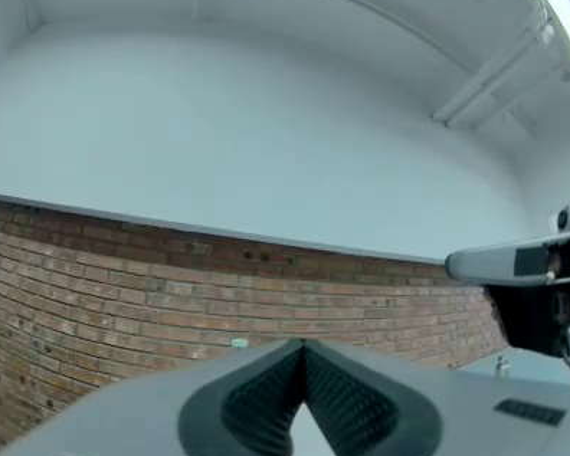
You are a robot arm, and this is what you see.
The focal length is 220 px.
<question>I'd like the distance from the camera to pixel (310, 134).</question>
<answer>Pixel (310, 134) sits about 108.6cm away.</answer>
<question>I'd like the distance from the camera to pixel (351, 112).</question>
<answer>Pixel (351, 112) sits about 125.3cm away.</answer>
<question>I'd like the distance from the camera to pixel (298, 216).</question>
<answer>Pixel (298, 216) sits about 90.3cm away.</answer>
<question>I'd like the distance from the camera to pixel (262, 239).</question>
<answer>Pixel (262, 239) sits about 87.8cm away.</answer>
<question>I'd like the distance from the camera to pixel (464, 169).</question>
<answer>Pixel (464, 169) sits about 147.2cm away.</answer>
